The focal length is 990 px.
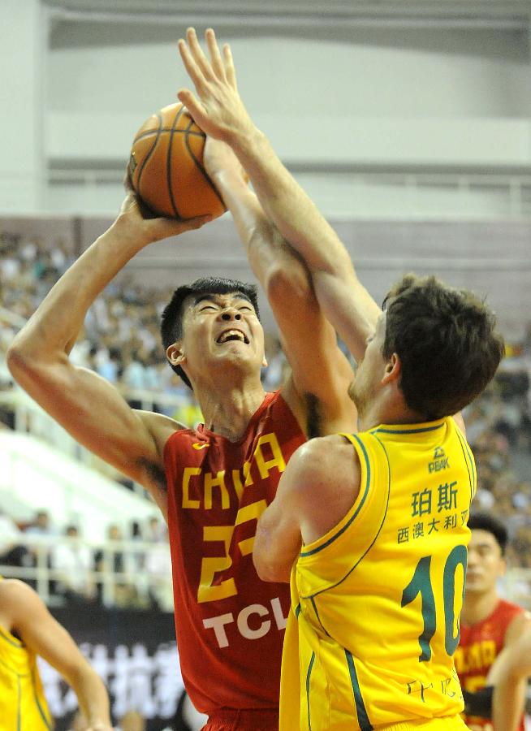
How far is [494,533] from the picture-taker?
4.73 metres

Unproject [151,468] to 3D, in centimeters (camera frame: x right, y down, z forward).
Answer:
(-34, 31, 296)

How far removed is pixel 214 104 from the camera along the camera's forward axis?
2650 mm

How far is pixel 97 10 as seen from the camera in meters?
15.6

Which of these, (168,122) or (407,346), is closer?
(407,346)

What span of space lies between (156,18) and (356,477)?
14.9m

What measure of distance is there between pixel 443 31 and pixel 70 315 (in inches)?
577

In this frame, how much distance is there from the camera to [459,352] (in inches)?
79.6

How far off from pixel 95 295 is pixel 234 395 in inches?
19.8

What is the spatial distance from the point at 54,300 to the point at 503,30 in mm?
15006

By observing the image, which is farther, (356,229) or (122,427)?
(356,229)

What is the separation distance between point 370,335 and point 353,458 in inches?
16.9

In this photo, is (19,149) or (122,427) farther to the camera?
(19,149)

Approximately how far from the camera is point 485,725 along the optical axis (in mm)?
4230

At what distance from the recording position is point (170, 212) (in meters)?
3.01

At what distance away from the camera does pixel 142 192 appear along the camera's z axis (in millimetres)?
3035

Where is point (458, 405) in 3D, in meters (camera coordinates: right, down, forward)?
(0.41, 0.09, 2.11)

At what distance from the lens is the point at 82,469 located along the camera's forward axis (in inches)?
447

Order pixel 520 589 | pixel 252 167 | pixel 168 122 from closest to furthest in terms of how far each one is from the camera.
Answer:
pixel 252 167 → pixel 168 122 → pixel 520 589

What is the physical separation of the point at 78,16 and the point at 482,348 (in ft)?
49.0

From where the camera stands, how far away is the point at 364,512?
1966 millimetres

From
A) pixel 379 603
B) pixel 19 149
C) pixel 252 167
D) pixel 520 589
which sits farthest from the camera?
pixel 19 149

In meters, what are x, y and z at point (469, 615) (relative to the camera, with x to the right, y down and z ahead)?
(0.94, 1.15, 4.58)
